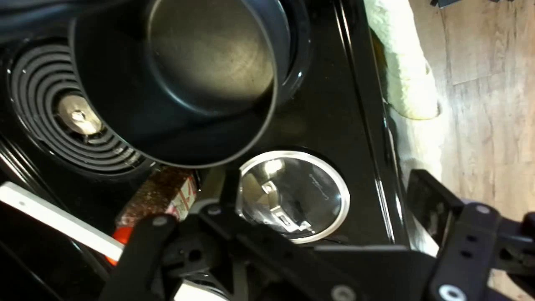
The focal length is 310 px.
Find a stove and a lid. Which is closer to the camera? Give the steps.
Stove: at (326, 117), depth ≈ 38.4 cm
Lid: at (298, 195), depth ≈ 45.0 cm
Depths: 38.4 < 45.0
Closer to the camera: stove
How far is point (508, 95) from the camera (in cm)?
122.5
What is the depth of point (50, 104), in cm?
41.9
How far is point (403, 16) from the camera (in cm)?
37.3
